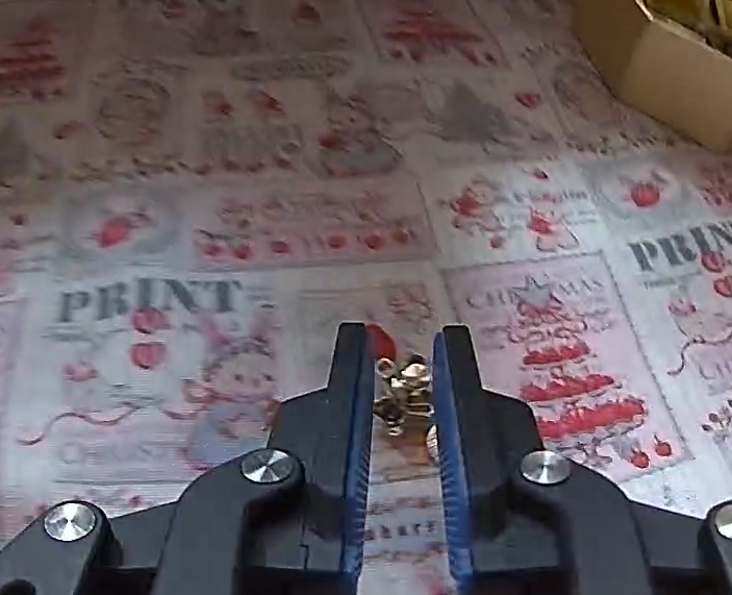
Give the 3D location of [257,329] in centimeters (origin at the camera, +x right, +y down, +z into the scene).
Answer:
(-2.8, 0.9, 16.5)

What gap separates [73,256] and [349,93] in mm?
112

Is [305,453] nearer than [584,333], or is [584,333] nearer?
[305,453]

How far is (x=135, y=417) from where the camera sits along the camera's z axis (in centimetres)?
14.6

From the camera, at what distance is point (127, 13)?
0.802ft

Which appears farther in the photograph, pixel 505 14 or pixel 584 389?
pixel 505 14

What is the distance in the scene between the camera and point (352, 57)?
0.231 meters

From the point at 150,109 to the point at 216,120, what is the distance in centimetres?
2.5

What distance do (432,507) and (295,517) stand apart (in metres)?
0.075

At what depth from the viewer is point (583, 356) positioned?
0.563 feet

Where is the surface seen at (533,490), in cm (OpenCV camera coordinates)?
(2.0, 2.5, 7.6)

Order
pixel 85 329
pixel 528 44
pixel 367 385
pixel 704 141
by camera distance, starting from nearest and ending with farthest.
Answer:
pixel 367 385
pixel 85 329
pixel 704 141
pixel 528 44

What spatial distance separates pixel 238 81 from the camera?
0.220 meters

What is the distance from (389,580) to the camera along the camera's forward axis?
0.135 metres

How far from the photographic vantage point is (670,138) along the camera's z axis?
0.735 feet

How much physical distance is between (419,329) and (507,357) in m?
0.025

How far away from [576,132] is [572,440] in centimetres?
12.0

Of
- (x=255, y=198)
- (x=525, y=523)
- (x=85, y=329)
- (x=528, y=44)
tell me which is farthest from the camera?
(x=528, y=44)

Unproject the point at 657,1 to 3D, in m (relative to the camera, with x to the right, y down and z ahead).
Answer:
(0.140, -0.136, 0.257)

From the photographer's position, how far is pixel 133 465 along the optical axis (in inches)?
5.49

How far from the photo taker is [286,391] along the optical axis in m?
0.157

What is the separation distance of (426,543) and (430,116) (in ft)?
0.472
